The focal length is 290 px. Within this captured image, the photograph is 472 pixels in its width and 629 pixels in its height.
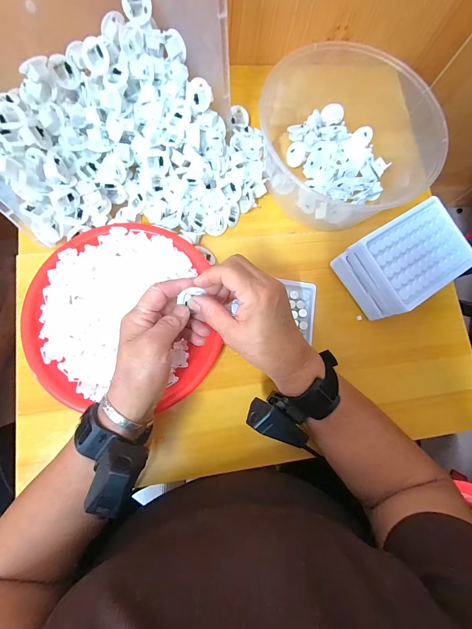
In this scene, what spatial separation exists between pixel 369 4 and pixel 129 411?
0.611 metres

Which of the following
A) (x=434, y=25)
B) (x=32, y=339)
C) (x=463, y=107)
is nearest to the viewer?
(x=32, y=339)

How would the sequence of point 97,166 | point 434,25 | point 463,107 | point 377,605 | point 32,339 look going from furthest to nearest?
1. point 463,107
2. point 434,25
3. point 97,166
4. point 32,339
5. point 377,605

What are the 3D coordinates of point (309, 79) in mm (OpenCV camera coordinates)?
(116, -373, 452)

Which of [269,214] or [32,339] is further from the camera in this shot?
[269,214]

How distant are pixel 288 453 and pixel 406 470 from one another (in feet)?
0.409

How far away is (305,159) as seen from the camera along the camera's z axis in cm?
40.7

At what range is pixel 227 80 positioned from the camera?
1.110 feet

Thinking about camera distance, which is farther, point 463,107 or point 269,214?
point 463,107

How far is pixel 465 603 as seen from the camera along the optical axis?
169 millimetres

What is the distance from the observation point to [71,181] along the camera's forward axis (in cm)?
34.0

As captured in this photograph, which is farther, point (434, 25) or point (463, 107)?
point (463, 107)

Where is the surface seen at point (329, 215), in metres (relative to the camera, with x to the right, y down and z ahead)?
(0.135, -0.142, 0.410)

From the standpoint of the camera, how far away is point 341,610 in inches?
6.87

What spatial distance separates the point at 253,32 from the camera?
0.411 metres

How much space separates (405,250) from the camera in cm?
33.8

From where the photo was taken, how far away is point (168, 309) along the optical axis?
296 mm

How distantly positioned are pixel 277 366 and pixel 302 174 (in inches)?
12.04

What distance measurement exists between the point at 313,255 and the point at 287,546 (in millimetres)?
328

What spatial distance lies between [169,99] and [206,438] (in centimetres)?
43.1

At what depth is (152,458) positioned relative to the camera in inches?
13.20

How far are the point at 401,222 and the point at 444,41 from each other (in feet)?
1.203

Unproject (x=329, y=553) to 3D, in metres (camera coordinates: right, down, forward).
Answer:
(0.068, 0.174, 0.208)
